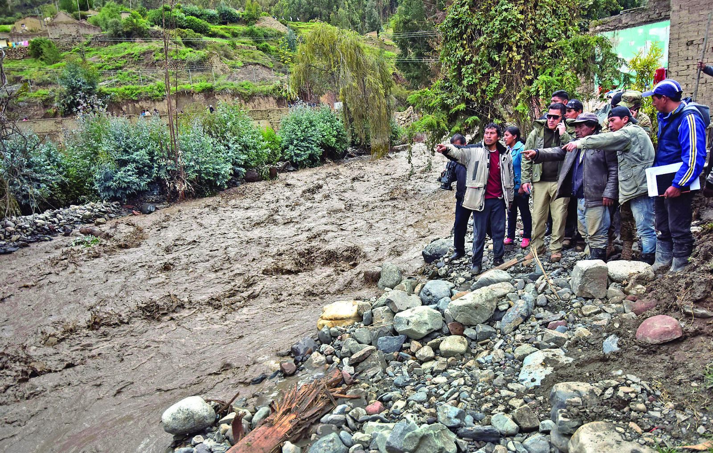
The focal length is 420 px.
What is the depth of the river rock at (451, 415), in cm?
319.9
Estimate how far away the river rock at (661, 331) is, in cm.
334.4
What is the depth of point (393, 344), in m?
4.605
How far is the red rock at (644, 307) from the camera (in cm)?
381.1
